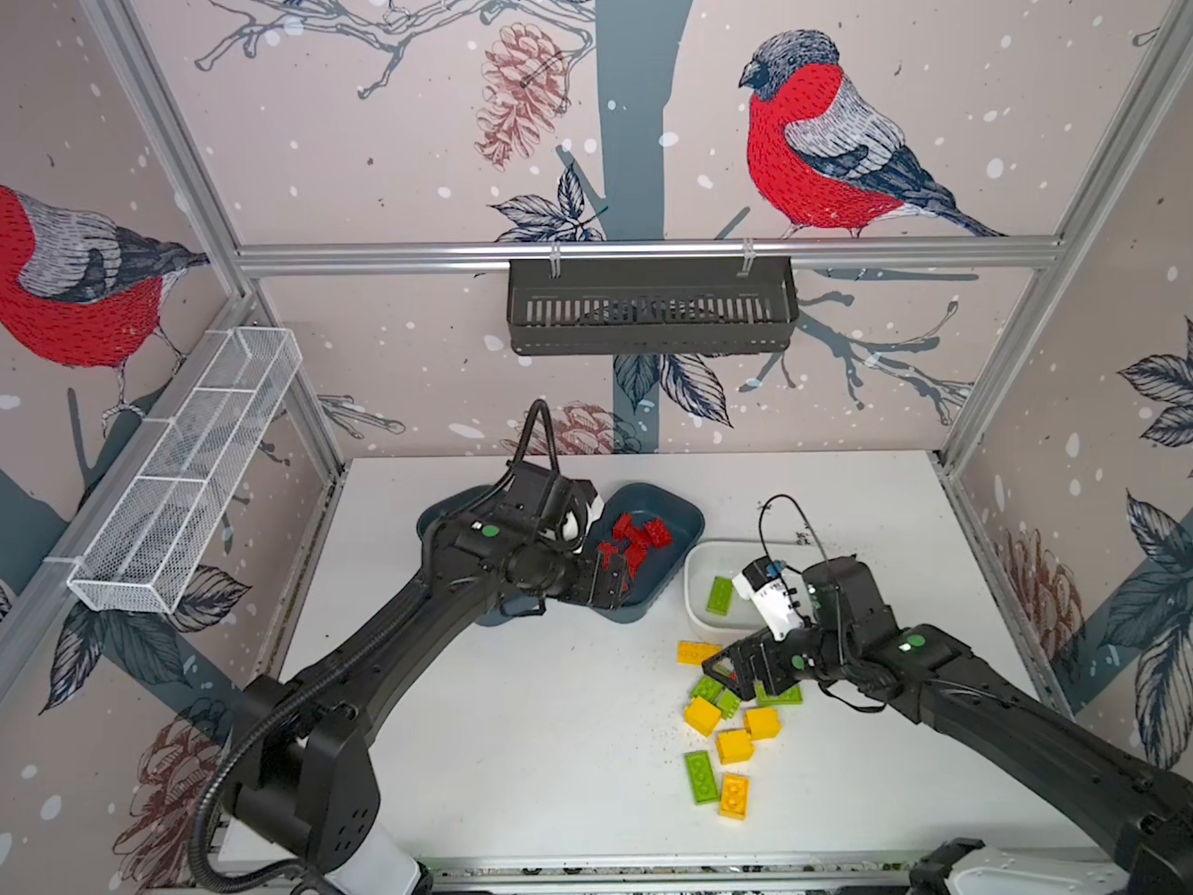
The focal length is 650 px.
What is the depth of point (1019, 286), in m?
1.01
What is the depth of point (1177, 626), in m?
0.77
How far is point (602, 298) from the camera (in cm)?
97.6
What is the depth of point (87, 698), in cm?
69.6
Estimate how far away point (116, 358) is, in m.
0.76
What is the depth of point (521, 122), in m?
0.86
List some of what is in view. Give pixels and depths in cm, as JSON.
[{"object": "white mesh wire shelf", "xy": [186, 465], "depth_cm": 81.0}, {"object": "black hanging wire basket", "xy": [555, 306], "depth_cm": 97.4}]
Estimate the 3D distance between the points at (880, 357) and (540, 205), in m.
0.63
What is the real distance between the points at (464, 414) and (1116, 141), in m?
1.05
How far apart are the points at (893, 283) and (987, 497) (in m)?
0.44
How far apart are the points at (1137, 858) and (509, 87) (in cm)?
99.0
